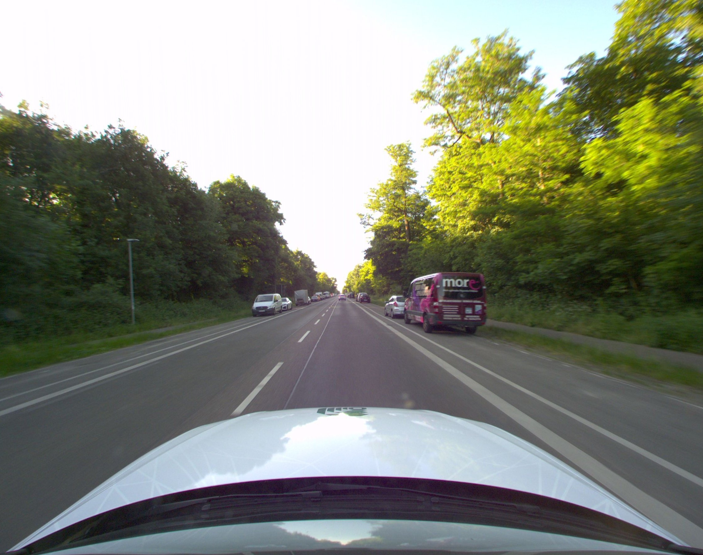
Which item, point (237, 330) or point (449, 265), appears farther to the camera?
point (449, 265)

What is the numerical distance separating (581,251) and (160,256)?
2324 cm

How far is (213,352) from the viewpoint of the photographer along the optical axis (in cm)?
819

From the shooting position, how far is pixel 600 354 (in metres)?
7.29

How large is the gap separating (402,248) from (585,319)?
33.7 meters

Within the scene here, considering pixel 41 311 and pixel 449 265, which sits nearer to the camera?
pixel 41 311

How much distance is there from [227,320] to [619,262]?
21.1 m

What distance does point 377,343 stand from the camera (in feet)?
30.4

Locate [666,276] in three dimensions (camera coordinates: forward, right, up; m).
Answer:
(9.19, 9.04, 0.01)

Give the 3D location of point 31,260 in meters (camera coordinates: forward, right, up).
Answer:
(10.53, -11.71, 0.59)

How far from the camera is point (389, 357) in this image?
7.32 metres

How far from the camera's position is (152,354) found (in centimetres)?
844

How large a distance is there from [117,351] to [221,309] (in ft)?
74.3

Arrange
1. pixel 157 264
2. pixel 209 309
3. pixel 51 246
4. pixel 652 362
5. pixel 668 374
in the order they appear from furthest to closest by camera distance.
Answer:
pixel 209 309 → pixel 157 264 → pixel 51 246 → pixel 652 362 → pixel 668 374

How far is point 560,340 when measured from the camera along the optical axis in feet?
29.5

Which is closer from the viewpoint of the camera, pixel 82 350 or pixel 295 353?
pixel 295 353

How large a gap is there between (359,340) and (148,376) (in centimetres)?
586

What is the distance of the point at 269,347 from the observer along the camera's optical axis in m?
8.62

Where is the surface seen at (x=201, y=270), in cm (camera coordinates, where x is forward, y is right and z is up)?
(2822, -1430, 65)

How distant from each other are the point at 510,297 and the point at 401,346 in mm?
16026

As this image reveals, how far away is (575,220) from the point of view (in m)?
12.3

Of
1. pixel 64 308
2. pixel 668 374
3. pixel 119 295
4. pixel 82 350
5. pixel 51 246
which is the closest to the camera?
pixel 668 374

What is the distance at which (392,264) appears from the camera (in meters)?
45.6
